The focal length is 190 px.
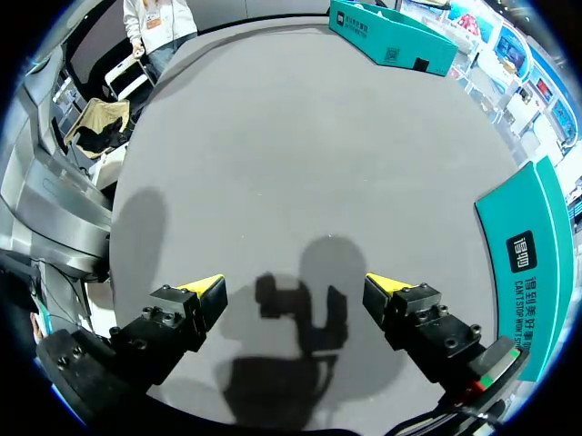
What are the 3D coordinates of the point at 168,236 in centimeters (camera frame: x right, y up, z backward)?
(-16.8, -3.7, -21.6)

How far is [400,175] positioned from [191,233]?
0.289m

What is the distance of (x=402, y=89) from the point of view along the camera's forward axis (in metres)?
0.318

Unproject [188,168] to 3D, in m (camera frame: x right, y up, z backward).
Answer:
(-0.159, 0.061, -0.253)

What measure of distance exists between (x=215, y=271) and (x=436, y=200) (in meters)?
0.305

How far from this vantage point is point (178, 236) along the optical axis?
8.48 inches

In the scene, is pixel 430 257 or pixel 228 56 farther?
pixel 228 56

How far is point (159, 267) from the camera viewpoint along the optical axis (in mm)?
200

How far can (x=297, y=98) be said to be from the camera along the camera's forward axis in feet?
0.979

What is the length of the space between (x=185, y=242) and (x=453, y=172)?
0.418m

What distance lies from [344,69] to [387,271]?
0.413 meters

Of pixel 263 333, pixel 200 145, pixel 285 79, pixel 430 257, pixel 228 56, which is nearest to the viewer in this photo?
pixel 263 333

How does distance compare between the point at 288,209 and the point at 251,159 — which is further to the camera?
the point at 251,159

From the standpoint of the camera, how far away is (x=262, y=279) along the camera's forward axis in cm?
19.7

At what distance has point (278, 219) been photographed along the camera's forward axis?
0.724 feet

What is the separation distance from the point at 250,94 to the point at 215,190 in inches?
8.12

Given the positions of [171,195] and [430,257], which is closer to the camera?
[430,257]

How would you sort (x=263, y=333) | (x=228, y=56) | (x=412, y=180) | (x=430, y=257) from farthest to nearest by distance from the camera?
1. (x=228, y=56)
2. (x=412, y=180)
3. (x=430, y=257)
4. (x=263, y=333)

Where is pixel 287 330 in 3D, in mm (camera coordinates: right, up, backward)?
(-8, -128, -175)

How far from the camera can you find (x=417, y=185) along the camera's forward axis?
0.231 m

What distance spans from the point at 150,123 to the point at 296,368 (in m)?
0.505

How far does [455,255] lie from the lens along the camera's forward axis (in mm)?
192

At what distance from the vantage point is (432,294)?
0.194ft
